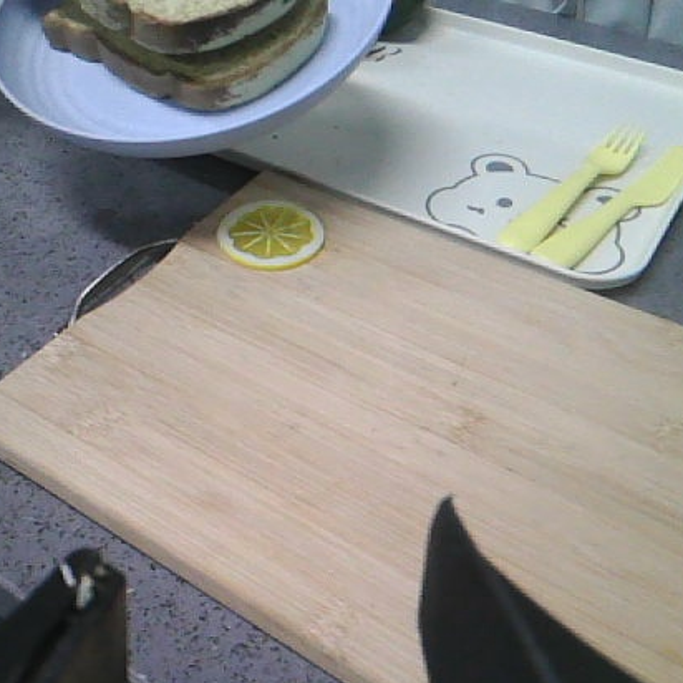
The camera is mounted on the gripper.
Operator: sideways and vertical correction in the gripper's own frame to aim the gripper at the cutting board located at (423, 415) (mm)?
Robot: right: 70 mm, then down: 69 mm
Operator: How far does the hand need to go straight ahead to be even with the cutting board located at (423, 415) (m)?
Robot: about 0.231 m
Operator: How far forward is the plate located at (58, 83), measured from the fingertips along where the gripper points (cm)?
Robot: about 39.5 cm
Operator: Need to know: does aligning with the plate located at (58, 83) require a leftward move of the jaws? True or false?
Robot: true
